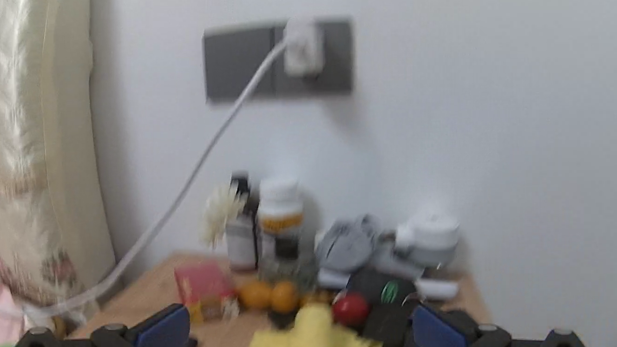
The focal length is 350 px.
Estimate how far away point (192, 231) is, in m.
0.424
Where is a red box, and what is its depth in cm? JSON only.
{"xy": [204, 289], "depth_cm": 30.8}
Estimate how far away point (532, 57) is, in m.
0.261
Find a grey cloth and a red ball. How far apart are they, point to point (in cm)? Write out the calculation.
Grey cloth: at (350, 244), depth ≈ 31.0 cm
Red ball: at (350, 307), depth ≈ 26.8 cm
Difference in the image plane ≈ 4.8 cm
Depth difference = 31.0 − 26.8 = 4.2 cm
Total distance = √(difference in the image plane² + depth difference²) = √(4.8² + 4.2²) = 6.4 cm
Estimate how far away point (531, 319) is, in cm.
35.4
